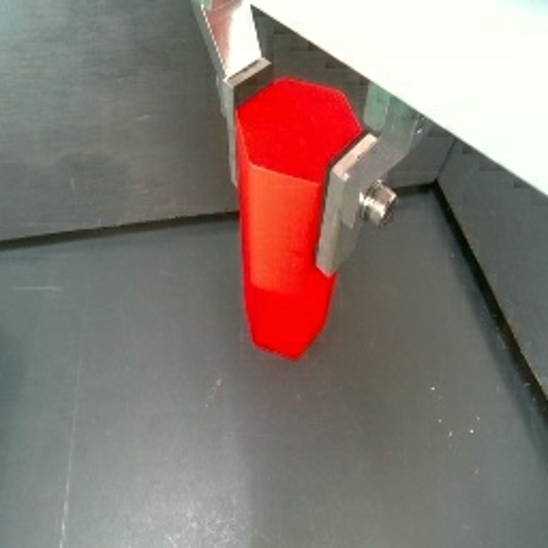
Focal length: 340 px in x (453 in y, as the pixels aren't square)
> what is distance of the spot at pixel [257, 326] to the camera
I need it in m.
0.181 m
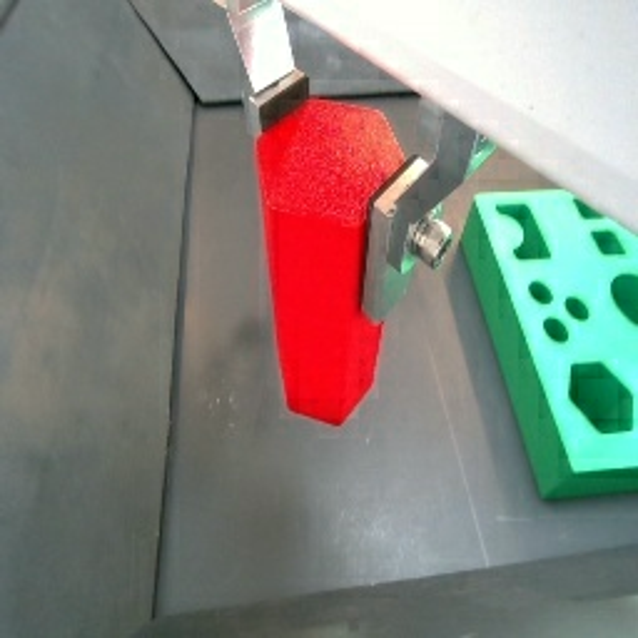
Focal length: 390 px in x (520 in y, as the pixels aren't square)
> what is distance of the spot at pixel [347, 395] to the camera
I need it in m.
0.168 m
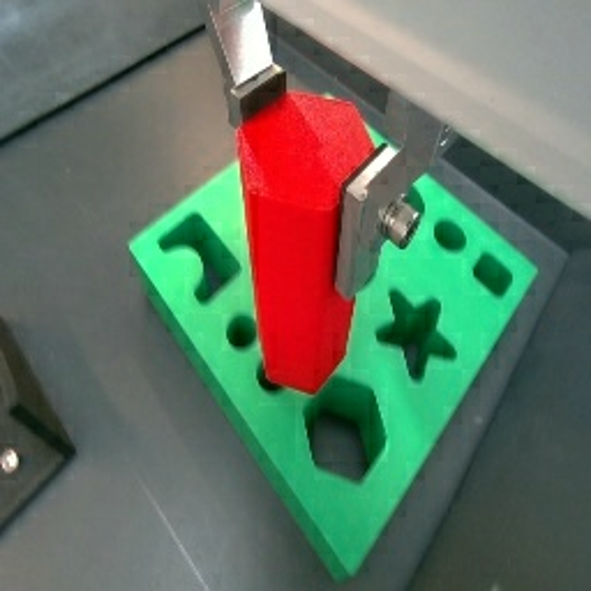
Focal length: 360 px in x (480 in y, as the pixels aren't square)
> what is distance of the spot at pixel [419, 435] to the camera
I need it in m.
0.224 m
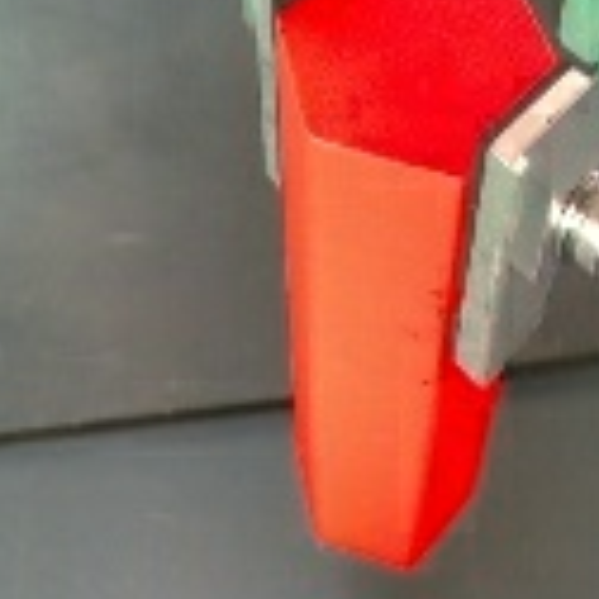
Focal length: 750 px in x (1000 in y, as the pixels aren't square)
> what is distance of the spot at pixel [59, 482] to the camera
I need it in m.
0.279 m
